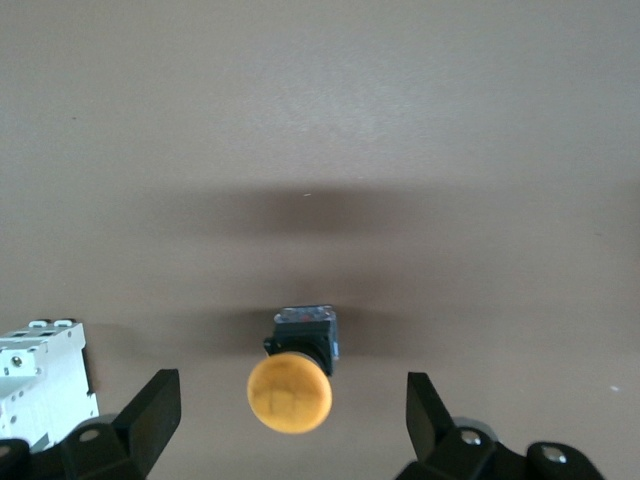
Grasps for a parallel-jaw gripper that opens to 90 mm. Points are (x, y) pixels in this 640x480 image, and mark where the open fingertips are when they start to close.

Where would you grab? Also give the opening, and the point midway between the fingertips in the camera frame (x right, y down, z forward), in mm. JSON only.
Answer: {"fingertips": [[238, 351], [352, 374]], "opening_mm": 60, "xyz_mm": [-14, 63, 202]}

